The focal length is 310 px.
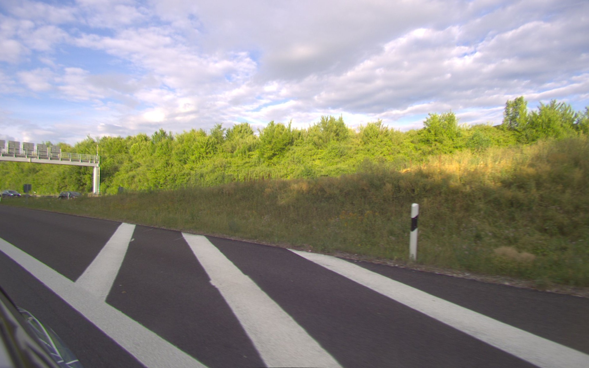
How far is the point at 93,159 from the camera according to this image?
225ft

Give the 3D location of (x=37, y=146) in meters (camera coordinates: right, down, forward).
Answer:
(-41.81, -5.83, 50.79)

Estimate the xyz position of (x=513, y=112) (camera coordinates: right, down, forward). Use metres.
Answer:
(32.78, -10.13, 44.97)

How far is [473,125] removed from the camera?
50876mm

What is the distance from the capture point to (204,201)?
607 inches

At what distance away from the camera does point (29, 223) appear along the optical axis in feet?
41.1

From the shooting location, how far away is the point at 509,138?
4297 cm

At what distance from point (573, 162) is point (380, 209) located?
4.95m

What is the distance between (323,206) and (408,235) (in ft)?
12.4

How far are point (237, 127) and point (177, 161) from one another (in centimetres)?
1721

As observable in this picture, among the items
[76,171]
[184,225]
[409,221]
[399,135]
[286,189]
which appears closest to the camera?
[409,221]

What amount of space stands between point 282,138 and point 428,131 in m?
23.8

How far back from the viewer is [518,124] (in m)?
43.9

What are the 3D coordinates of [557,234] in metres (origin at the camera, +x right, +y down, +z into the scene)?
(5.38, 1.01, 6.15)

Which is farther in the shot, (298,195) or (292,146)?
(292,146)

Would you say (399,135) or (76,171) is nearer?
(399,135)

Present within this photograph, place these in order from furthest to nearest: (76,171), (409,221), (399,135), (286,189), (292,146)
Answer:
(76,171), (292,146), (399,135), (286,189), (409,221)

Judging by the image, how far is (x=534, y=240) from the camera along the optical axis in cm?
551

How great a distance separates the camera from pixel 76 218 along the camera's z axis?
14.1 meters

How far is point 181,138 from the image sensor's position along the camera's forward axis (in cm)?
6781

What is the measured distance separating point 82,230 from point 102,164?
6138 cm

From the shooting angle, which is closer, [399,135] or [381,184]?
[381,184]

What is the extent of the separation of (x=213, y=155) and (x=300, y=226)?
53.0m
